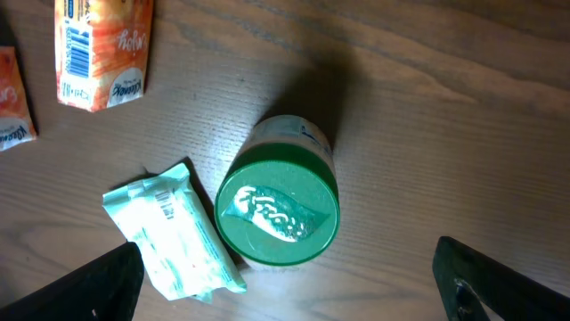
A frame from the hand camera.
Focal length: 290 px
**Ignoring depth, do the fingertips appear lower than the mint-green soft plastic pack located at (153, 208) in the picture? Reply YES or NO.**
YES.

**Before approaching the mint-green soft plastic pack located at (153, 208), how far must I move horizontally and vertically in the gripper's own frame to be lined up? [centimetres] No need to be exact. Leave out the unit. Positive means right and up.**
[-11, -6]

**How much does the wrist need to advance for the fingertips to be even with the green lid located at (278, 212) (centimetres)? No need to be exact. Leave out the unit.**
5

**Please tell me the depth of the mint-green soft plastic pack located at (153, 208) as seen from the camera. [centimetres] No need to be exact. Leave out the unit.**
24

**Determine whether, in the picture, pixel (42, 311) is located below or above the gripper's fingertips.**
Below.

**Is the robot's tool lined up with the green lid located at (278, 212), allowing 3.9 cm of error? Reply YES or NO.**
YES.

